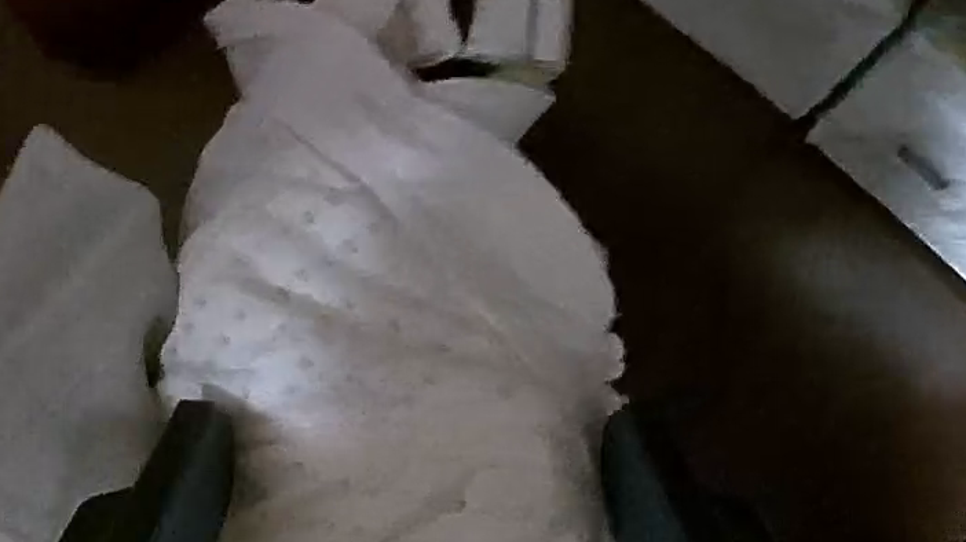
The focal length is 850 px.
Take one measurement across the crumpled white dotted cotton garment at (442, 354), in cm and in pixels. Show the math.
True size ≈ 6.3 cm
Opposite edges: (163, 395), (614, 330)
Size in pixels = √((614 − 163)² + (395 − 330)²) = 456 px
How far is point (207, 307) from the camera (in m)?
0.114
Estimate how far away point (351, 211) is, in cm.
11.4
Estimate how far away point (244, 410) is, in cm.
10.7
